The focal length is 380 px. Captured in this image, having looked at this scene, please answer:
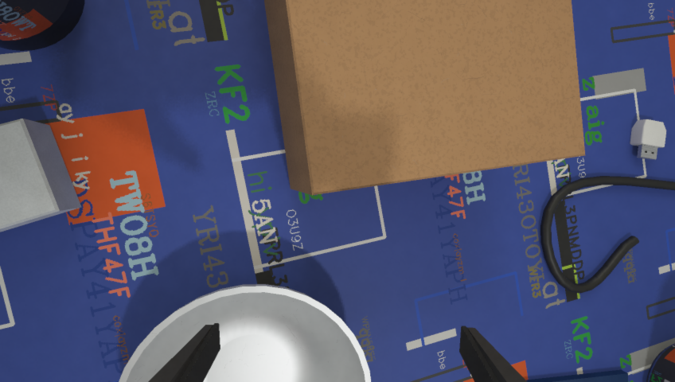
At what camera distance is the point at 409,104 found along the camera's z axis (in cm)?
14.8

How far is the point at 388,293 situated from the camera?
0.242m

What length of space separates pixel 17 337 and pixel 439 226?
0.243 meters

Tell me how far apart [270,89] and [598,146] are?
232mm

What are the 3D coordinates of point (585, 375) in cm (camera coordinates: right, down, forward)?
(17.8, 13.2, 27.4)

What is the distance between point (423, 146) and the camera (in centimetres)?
15.0

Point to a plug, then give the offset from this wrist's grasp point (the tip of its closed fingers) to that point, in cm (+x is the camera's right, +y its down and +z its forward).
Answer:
(648, 138), offset (21.9, -8.4, 14.9)

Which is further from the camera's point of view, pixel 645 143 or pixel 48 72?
pixel 645 143

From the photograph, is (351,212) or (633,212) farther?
(633,212)

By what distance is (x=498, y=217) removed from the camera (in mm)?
257

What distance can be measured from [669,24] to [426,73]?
26.0 cm

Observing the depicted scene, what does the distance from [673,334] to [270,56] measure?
35.9 centimetres

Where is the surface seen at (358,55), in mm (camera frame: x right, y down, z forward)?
(8, -51, 143)

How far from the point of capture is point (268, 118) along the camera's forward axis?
222 millimetres

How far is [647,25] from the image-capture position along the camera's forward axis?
10.94 inches

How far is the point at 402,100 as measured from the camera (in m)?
0.148

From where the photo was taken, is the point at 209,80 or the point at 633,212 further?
the point at 633,212

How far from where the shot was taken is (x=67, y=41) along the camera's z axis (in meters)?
0.199
